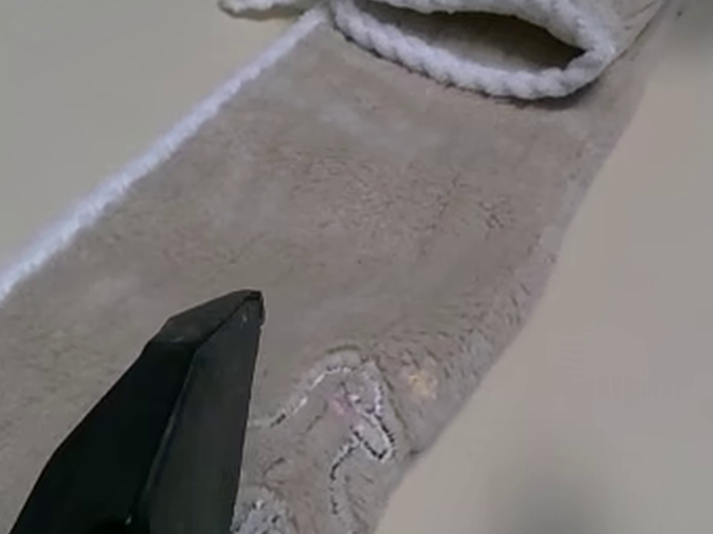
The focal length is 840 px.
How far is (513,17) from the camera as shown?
0.275 meters

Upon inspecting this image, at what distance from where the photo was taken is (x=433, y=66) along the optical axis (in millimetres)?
271

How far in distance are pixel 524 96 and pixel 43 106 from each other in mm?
156

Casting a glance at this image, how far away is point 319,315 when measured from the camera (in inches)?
8.17

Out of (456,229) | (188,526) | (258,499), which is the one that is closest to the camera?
(188,526)

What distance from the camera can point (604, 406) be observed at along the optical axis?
19.8 centimetres

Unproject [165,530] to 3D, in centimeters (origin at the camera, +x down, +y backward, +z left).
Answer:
(2.6, -8.4, 1.8)

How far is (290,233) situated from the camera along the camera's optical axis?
229 millimetres

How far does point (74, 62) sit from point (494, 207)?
15.7cm

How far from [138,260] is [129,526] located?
15.6 cm

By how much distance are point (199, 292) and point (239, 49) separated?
11.8 centimetres

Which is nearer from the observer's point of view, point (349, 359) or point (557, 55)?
point (349, 359)

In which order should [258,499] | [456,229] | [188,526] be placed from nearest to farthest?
[188,526] < [258,499] < [456,229]

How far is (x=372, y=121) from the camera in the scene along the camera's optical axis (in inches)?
10.18

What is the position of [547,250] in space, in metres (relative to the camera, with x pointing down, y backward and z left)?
(-0.005, -0.231, -0.054)

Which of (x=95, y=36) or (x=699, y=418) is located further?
(x=95, y=36)

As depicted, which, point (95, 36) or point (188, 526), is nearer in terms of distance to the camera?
point (188, 526)

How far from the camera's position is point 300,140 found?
254 millimetres

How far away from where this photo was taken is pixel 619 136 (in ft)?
0.877

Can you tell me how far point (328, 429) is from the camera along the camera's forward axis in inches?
7.29

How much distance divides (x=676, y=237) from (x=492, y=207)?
0.181ft

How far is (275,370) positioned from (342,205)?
60 mm

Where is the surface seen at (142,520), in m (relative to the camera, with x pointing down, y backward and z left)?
(0.023, -0.079, 0.019)
